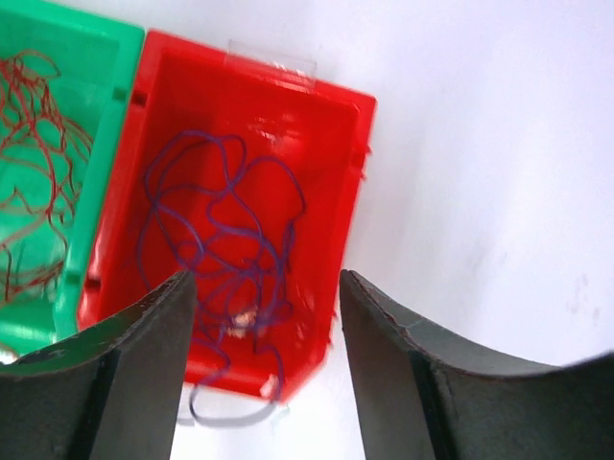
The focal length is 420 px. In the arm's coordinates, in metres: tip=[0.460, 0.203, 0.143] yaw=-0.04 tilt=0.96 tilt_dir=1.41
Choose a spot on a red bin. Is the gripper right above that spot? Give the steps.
Red bin: at (116, 192)
Spot straight below the gripper: (235, 267)
Gap right in the picture: about -0.062 m
Gap up in the picture: about 0.038 m
Picture right, in the arm's axes = (cos(yaw), sin(yaw)) = (cos(-0.04), sin(-0.04)) = (0.999, -0.040)
Picture up, in the arm's axes = (-sin(yaw), cos(yaw)) = (0.040, 0.999)
Move = gap right * picture right + gap up * picture up = -0.062 * (0.999, -0.040) + 0.038 * (0.040, 0.999) = (-0.060, 0.040) m
Target = tip + move = (0.460, 0.203) + (-0.060, 0.040) = (0.400, 0.243) m
Length of the move = sqrt((-0.060)^2 + 0.040^2) = 0.072 m
Lined up (within 0.02 m)? 0.072 >= 0.02, so no
